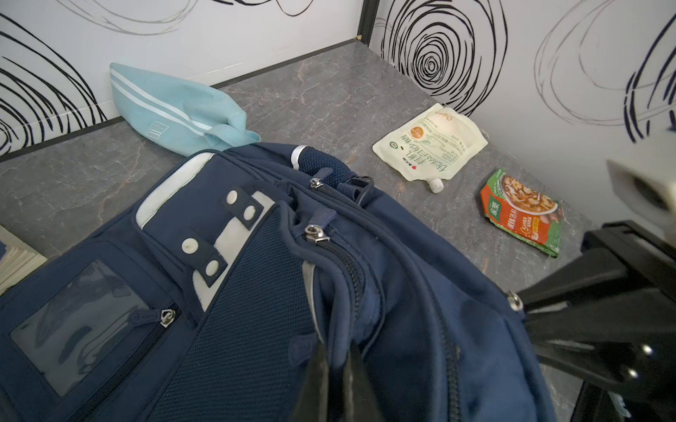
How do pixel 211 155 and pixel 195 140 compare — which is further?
pixel 195 140

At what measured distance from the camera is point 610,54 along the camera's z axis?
0.371 metres

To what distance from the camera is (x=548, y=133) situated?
1.555 feet

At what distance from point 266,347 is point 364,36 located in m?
0.754

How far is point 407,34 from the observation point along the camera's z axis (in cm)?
59.0

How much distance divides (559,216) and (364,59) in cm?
51.2

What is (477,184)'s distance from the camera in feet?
1.440

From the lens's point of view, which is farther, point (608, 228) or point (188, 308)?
point (188, 308)

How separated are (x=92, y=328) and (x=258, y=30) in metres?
0.524

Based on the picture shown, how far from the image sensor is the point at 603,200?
459 mm

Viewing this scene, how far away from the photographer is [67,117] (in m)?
0.376

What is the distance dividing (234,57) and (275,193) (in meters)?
0.420

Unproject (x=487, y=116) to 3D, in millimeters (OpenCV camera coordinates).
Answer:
(348, -211, 541)

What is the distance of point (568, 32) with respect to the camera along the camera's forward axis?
392 mm

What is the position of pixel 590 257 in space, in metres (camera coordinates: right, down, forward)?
(0.160, 0.025, 0.147)

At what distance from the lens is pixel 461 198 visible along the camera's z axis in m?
0.416

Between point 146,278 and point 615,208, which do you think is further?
point 615,208
